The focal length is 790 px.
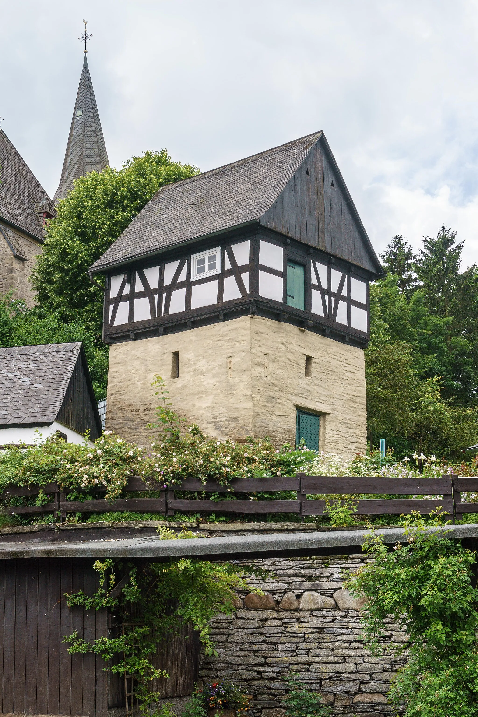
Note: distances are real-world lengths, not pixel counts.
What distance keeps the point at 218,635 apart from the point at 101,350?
51.2 feet

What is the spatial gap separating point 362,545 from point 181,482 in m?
5.14

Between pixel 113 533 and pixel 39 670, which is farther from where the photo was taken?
pixel 113 533

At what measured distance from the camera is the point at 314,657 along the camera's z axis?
37.3 ft

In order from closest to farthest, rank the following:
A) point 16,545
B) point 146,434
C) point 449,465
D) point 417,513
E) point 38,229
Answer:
point 417,513 < point 16,545 < point 449,465 < point 146,434 < point 38,229

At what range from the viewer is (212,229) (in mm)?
17797

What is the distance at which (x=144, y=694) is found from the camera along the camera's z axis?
860cm

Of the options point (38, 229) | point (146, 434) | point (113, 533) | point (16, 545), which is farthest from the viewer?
point (38, 229)

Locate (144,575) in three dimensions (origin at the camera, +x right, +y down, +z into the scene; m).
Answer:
(-1.05, 2.42, 8.77)

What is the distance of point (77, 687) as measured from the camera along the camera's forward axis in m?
8.40

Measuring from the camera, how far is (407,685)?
7418mm

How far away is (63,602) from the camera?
868cm

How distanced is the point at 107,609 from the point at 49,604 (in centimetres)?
75

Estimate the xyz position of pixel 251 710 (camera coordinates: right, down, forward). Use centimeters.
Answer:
(18, 511, 1145)

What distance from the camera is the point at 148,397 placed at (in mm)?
18406

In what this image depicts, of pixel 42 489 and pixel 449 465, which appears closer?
pixel 42 489

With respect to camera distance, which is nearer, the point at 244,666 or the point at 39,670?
the point at 39,670

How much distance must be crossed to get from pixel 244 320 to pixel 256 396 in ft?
5.49

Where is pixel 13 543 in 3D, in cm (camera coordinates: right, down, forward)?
(-323, 265, 1131)

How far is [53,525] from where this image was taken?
12477 mm

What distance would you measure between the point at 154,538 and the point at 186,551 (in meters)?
2.50

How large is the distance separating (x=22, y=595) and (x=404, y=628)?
5.43 m

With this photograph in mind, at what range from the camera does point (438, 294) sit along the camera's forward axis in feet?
121
